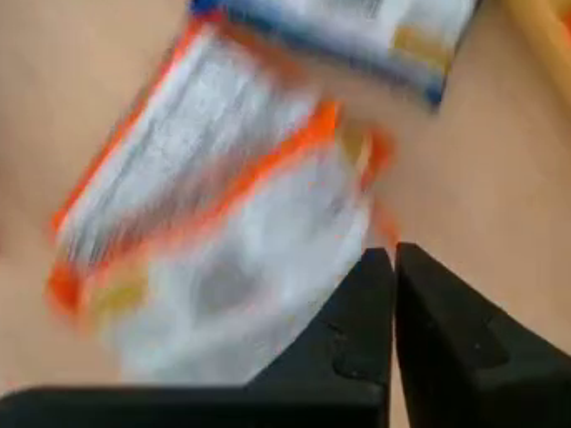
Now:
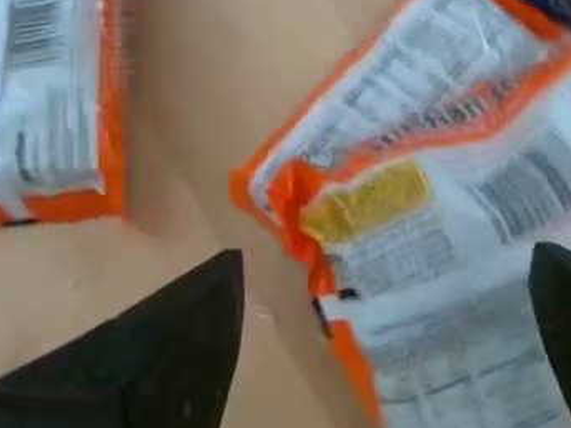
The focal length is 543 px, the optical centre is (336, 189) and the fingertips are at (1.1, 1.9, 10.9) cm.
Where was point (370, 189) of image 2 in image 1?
[114, 290]
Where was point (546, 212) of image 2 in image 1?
[233, 297]
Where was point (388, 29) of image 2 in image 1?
[154, 95]
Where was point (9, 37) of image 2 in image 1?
out of view
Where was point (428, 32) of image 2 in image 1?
[186, 99]
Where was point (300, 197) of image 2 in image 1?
[70, 296]
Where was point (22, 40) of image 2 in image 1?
out of view
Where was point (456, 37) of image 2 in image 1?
[208, 105]
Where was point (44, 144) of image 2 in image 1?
out of view
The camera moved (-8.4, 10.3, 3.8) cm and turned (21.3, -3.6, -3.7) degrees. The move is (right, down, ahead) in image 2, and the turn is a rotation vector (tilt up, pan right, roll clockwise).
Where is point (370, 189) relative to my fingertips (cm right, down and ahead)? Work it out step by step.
Match in image 1: (114, 290)
Lens distortion: small
Corrected for the turn = (114, 290) rotated by (-21.3, 3.6, 3.7) degrees = (110, 503)
Shift in y = 503 - 189 = 314 px
Pixels from centre = 503 - 189 = 314 px
Depth = (focal length * move down - pixels from centre * move ahead) / shift = (543 * 10.3 - 314 * 3.8) / 314 = (5592.9 - 1193.2) / 314 = 4399.7 / 314 = 14.0 cm
Right of the camera = (x - centre x) * depth / focal length = (370 - 336) * 14.0 / 543 = 0.9 cm
Down from the camera = (y - centre y) * depth / focal length = (189 - 189) * 14.0 / 543 = 0.0 cm
Offset = (right, down, depth) - fingertips = (0.9, 0.0, 14.0) - (1.1, 1.9, 10.9) = (-0.2, -1.9, 3.1) cm
Between the fingers? no
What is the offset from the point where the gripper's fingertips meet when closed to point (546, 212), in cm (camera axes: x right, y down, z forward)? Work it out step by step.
Match in image 1: (233, 297)
Lens distortion: small
Corrected for the turn = (233, 297) rotated by (-21.3, 3.6, 3.7) degrees = (240, 525)
Shift in y = 525 - 212 = 313 px
Pixels from centre = 525 - 189 = 336 px
Depth = (focal length * move down - pixels from centre * move ahead) / shift = (543 * 10.3 - 336 * 3.8) / 313 = (5592.9 - 1276.8) / 313 = 4316.1 / 313 = 13.8 cm
Right of the camera = (x - centre x) * depth / focal length = (546 - 336) * 13.8 / 543 = 5.3 cm
Down from the camera = (y - centre y) * depth / focal length = (212 - 189) * 13.8 / 543 = 0.6 cm
Offset = (right, down, depth) - fingertips = (5.3, 0.6, 13.8) - (1.1, 1.9, 10.9) = (4.2, -1.3, 2.9) cm
Between the fingers? no
